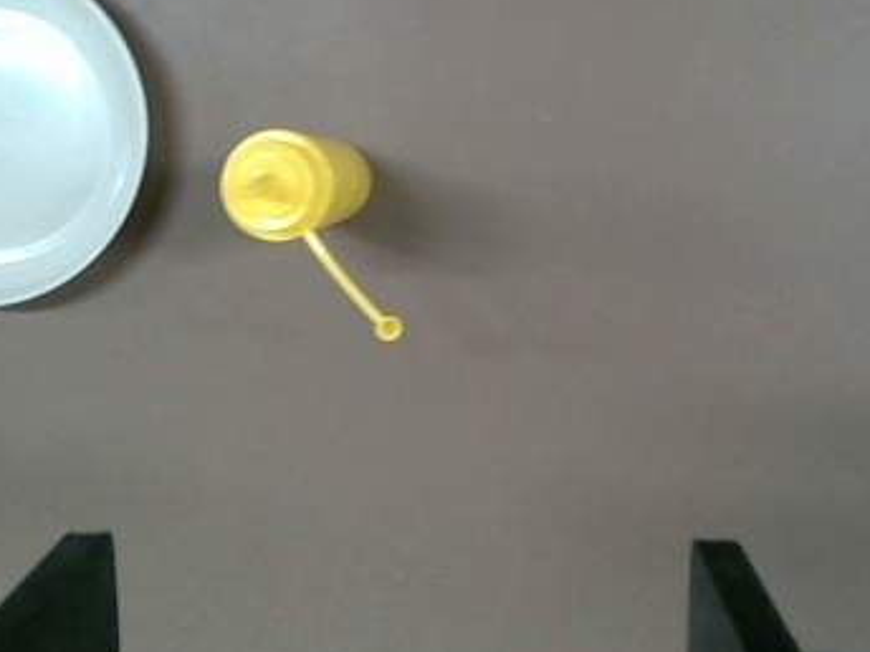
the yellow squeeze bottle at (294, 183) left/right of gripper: Left
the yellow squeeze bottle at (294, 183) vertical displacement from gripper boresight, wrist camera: 41 millimetres up
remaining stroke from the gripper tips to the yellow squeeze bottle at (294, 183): 246 millimetres
